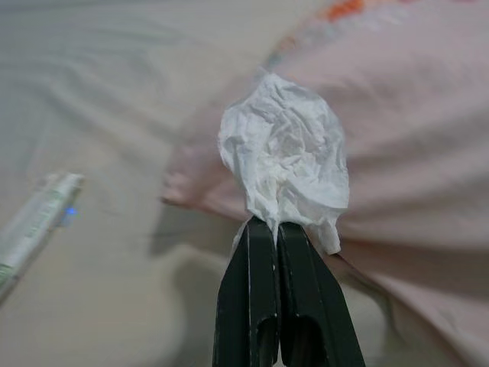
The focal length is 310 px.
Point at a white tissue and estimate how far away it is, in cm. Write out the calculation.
Location: (280, 135)
Opposite edges: (255, 90), (337, 251)
Size in the image = sqrt((337 - 255)^2 + (251 - 90)^2) = 181 px
Physical size: about 6.9 cm
Depth = focal length * physical size / size in the image = 310 * 6.9 / 181 = 11.8 cm
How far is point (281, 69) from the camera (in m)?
0.183
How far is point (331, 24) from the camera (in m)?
0.226
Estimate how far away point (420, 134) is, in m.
0.153
